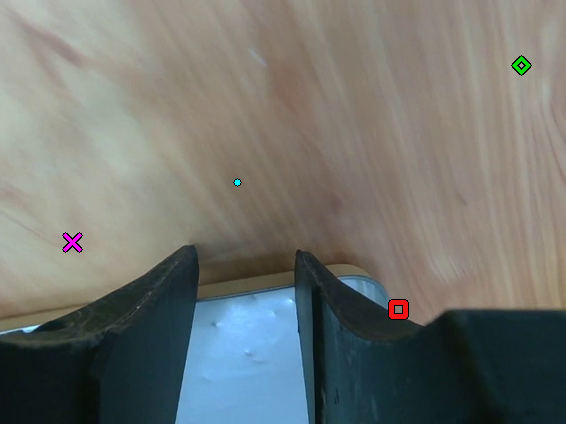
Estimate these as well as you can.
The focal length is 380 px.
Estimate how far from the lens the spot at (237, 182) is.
13.8 cm, roughly.

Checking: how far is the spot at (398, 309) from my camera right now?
Around 18.4 cm.

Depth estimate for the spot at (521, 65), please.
It's roughly 13.9 cm from the lens.

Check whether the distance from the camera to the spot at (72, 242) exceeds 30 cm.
no

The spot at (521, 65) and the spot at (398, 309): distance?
Estimated: 11.2 cm.

